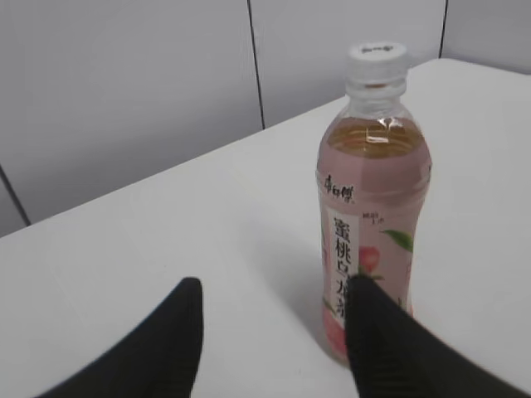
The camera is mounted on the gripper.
[request] How should I move — left/right, up/down — so the gripper aims at the bottle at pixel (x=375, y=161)?
[reply] 5.2 centimeters right, 1.3 centimeters up
[request] How far must the jaws travel forward to reach the level of the bottle?
[reply] ~9.8 centimeters
